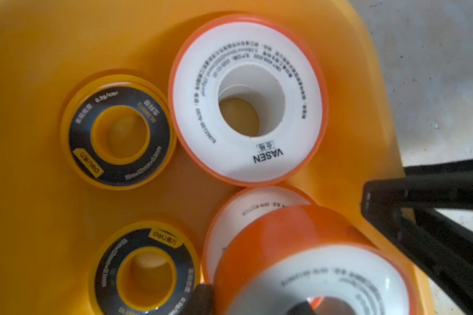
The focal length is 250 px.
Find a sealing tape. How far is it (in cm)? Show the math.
Position in the image: (241, 59)
Endpoints: (248, 15), (248, 185)
Apparent span = 185 - 15 = 170 px
True span ≈ 7.1 cm
Depth = focal length × true span / apparent span = 250 × 7.1 / 170 = 10.4 cm
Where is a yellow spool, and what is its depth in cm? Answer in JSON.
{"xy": [118, 135], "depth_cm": 14.0}
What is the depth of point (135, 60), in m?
0.13
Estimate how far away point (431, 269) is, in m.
0.08
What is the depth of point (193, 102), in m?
0.10
